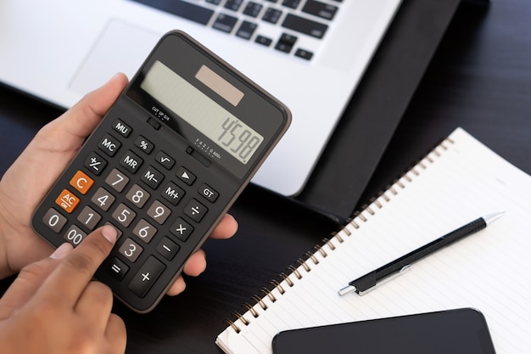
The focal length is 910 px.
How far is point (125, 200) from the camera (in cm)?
61.1
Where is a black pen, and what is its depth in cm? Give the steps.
Position in the image: (415, 255)
Opposite edges: (340, 295), (503, 211)
Size in the image = sqrt((503 - 340)**2 + (295 - 211)**2) = 183 px
Actual size ~ 12.1 cm
Depth = focal length * actual size / size in the image = 910 * 12.1 / 183 = 60.2 cm
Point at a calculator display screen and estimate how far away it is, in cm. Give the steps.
Position in the image: (201, 112)
Opposite edges: (147, 72), (254, 152)
Size in the image = sqrt((254 - 147)**2 + (152 - 72)**2) = 134 px
Actual size ~ 9.0 cm
Depth = focal length * actual size / size in the image = 910 * 9.0 / 134 = 61.1 cm
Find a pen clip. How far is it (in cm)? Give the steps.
Position in the image: (387, 279)
Opposite edges: (360, 295), (410, 266)
Size in the image = sqrt((410 - 360)**2 + (295 - 266)**2) = 58 px
Actual size ~ 3.9 cm
Depth = focal length * actual size / size in the image = 910 * 3.9 / 58 = 61.2 cm
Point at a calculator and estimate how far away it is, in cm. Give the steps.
Position in the image: (164, 165)
Opposite edges: (96, 278), (233, 69)
Size in the image = sqrt((233 - 96)**2 + (278 - 69)**2) = 250 px
Actual size ~ 16.7 cm
Depth = focal length * actual size / size in the image = 910 * 16.7 / 250 = 60.8 cm
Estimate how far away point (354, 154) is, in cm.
65.8
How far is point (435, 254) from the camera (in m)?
0.612
